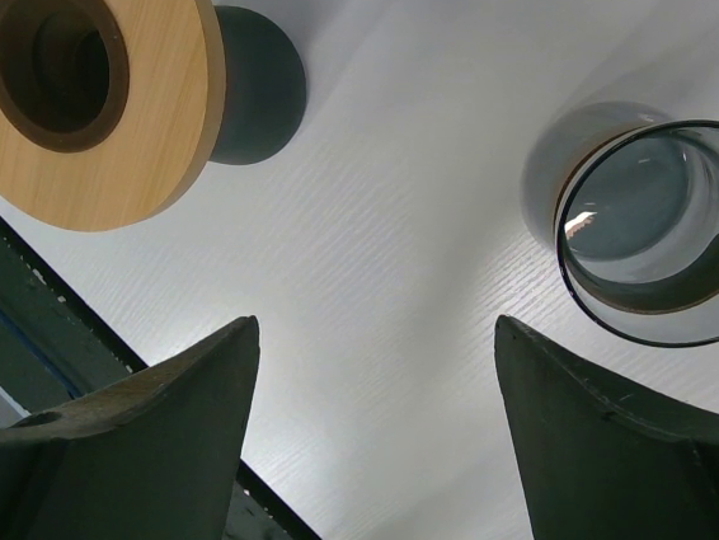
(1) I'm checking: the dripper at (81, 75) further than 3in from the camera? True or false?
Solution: true
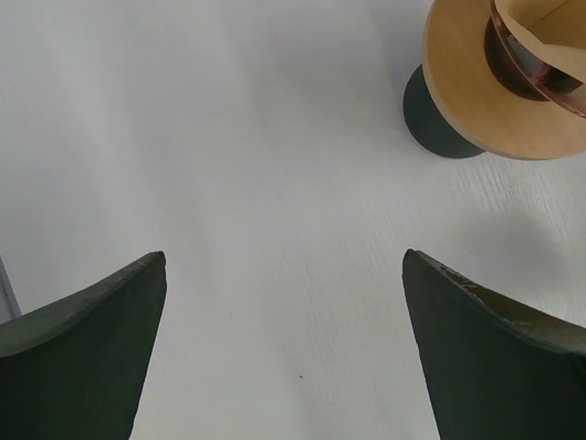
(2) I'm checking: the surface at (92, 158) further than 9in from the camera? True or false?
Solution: true
